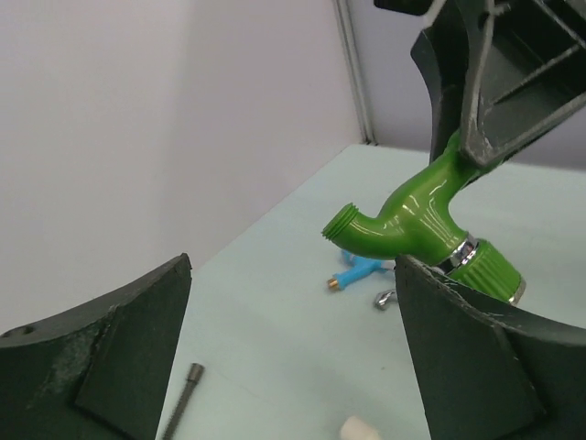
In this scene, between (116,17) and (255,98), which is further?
(255,98)

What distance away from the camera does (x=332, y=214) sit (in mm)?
784

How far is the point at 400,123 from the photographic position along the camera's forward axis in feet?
3.132

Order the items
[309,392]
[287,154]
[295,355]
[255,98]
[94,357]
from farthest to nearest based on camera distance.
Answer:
1. [287,154]
2. [255,98]
3. [295,355]
4. [309,392]
5. [94,357]

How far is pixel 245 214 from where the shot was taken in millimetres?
830

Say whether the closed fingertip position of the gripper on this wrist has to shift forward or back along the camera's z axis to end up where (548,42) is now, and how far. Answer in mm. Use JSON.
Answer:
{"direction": "forward", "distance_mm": 26}

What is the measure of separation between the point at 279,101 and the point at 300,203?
24.2 centimetres

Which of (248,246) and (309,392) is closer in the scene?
(309,392)

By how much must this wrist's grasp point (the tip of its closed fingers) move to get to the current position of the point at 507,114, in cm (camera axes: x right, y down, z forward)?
(10.2, -6.9, 1.9)

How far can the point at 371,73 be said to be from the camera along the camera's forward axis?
36.41 inches

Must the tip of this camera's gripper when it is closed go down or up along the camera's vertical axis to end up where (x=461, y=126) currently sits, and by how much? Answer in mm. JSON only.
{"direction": "up", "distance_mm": 63}

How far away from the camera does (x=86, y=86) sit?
1.832ft

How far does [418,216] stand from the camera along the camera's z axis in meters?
0.156

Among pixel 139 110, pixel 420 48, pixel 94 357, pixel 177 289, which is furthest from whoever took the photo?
pixel 139 110

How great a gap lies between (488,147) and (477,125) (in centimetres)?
1.2

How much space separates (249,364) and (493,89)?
19.53 inches

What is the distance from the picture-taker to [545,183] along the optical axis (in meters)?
0.651

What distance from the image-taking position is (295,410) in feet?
1.529

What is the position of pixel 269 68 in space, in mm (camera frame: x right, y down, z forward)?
(-58, -339, 784)

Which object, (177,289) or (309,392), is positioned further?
(309,392)

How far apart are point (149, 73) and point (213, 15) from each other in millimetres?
174

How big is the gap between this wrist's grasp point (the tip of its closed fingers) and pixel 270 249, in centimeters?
60.7

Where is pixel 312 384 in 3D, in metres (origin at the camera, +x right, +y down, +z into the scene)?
(0.023, 0.221, 0.487)

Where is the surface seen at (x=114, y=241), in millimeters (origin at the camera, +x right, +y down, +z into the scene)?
(-328, 34, 644)

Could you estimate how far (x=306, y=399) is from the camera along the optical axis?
18.62 inches

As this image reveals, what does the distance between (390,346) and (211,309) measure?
0.335 meters

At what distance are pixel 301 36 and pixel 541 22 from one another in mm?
737
